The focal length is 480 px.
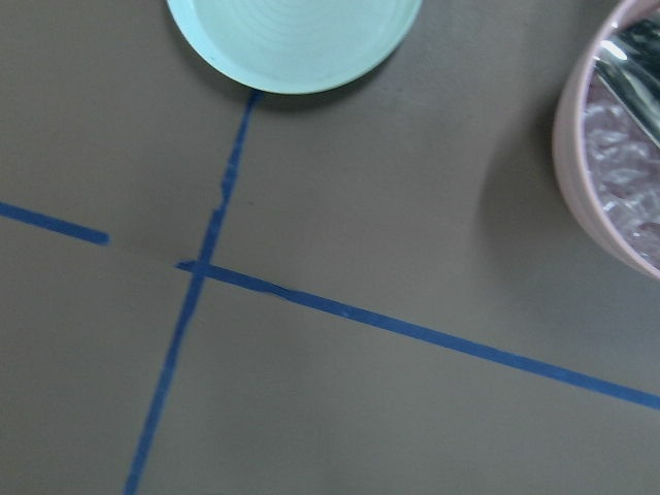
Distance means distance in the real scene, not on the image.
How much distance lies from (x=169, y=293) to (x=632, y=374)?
0.355 m

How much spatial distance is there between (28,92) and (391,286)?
0.307 meters

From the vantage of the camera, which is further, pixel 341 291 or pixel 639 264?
pixel 341 291

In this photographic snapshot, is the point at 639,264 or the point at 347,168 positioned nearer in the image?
the point at 639,264

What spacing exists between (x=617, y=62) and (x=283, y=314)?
279mm

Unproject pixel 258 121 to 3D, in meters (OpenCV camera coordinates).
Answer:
(-0.054, -0.093, 0.356)

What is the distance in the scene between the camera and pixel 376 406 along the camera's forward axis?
1.179 ft

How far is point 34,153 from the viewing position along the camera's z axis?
0.355m

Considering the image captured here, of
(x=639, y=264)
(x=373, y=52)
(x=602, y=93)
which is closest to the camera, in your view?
(x=639, y=264)

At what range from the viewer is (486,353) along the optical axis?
0.360 meters

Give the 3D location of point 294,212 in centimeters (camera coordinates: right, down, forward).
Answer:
(-2.8, -2.5, 35.7)

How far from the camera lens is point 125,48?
0.354 metres

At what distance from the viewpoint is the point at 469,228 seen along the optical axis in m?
0.358

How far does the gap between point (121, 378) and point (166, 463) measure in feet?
0.237

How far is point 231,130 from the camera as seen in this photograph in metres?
0.356

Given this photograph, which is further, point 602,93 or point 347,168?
point 347,168

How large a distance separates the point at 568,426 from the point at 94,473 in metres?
0.360

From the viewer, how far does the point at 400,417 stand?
0.360 m

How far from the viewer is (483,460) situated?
36.1 cm

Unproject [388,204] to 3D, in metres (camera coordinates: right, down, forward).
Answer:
(0.043, -0.031, 0.357)

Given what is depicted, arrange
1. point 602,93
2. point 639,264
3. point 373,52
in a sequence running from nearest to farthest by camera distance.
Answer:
point 639,264, point 602,93, point 373,52

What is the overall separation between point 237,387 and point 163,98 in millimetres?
223

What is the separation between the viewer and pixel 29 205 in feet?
1.166
